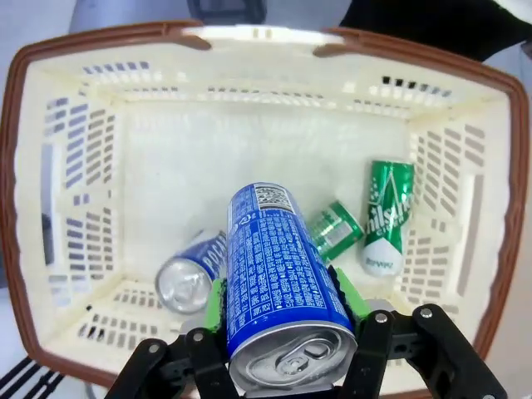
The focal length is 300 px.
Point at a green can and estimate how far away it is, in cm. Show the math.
Position in the image: (334, 230)
Edge pixels: (321, 214), (346, 249)
Span in pixels = sqrt((346 - 321)^2 + (249 - 214)^2) = 43 px
Physical span: about 4.7 cm
Depth = focal length * physical span / span in pixels = 300 * 4.7 / 43 = 32.8 cm
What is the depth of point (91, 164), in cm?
28.8
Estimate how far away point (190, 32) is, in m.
0.153
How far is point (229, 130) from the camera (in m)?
0.353
